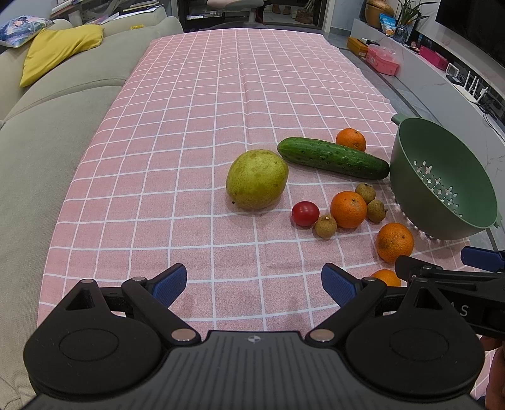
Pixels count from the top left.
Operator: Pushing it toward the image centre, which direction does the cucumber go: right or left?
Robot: left
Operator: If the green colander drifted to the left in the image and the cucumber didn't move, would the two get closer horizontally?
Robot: yes
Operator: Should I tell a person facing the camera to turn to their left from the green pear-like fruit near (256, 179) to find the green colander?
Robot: yes
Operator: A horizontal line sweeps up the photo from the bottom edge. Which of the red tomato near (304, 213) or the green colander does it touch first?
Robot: the red tomato
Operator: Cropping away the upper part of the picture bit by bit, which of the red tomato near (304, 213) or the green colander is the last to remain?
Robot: the red tomato
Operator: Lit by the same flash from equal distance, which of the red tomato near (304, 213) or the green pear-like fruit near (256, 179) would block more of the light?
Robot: the green pear-like fruit
